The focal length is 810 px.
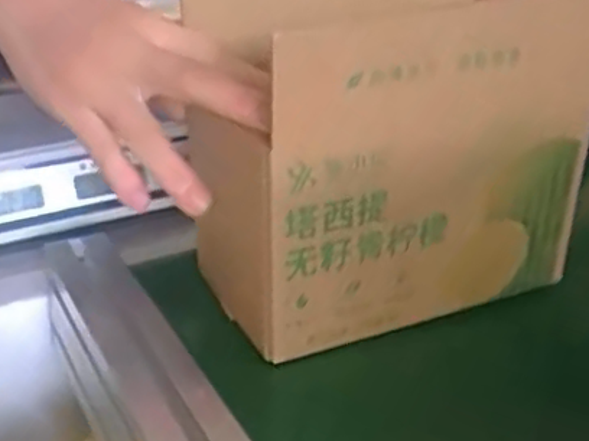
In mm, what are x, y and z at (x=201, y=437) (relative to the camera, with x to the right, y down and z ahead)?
(-41, 95, 354)

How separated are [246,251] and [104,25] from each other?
0.130 meters

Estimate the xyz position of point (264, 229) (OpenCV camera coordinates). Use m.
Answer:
(-0.014, 0.004, 0.378)

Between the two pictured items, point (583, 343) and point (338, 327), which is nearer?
point (338, 327)

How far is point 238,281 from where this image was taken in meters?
0.422

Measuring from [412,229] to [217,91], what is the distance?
11.9 centimetres

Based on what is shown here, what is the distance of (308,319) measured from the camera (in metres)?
0.404

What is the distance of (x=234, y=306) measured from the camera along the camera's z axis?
43.3 centimetres

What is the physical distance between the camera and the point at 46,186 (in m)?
0.560

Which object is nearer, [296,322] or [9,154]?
[296,322]

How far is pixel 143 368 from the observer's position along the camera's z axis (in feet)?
1.280

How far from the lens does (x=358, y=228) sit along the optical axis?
39.1 centimetres

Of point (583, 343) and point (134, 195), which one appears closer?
point (134, 195)

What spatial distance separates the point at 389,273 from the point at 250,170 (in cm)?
9.2

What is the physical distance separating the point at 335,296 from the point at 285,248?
4.4 cm

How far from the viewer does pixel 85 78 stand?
1.272 feet

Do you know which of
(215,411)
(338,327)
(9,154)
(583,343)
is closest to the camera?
(215,411)

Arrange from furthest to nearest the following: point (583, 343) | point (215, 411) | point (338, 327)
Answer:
point (583, 343)
point (338, 327)
point (215, 411)

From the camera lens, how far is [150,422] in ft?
1.192

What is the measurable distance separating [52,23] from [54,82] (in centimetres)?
3.0

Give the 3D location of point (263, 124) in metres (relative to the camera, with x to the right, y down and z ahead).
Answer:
(-0.014, -0.044, 0.370)

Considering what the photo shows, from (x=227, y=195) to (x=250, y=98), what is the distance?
64mm

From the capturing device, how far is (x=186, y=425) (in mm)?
361
